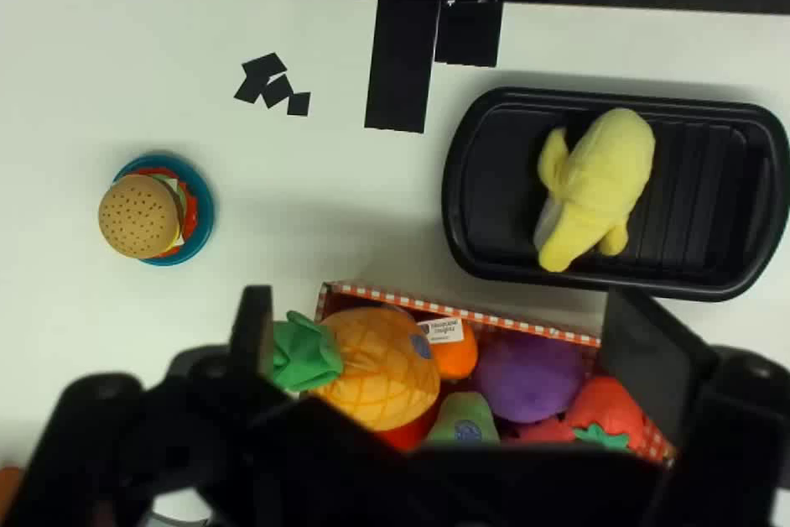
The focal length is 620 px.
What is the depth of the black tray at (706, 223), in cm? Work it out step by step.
Real size ≈ 25.8 cm
Edges: (442, 182), (788, 206)
Size in pixels = sqrt((788 - 442)^2 + (206 - 182)^2) = 347 px
Distance = focal length * real size / size in pixels = 620 * 25.8 / 347 = 46.1 cm
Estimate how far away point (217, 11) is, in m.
0.523
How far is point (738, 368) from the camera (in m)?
0.113
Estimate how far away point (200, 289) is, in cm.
56.8
